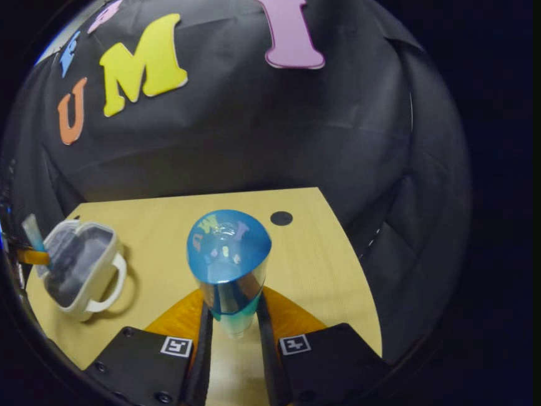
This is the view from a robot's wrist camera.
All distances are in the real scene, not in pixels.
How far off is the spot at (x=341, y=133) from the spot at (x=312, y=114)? approximately 12.0 cm
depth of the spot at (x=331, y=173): approximately 69.3 cm
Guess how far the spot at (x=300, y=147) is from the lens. approximately 63.1 cm
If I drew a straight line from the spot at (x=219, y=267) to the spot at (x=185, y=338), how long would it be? approximately 4.8 cm
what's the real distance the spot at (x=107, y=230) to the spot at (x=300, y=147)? approximately 60.5 cm
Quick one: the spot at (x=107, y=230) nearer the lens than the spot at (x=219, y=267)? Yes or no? no
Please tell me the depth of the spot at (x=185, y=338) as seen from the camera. approximately 6.8 cm
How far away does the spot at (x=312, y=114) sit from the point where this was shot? approximately 57.0 cm
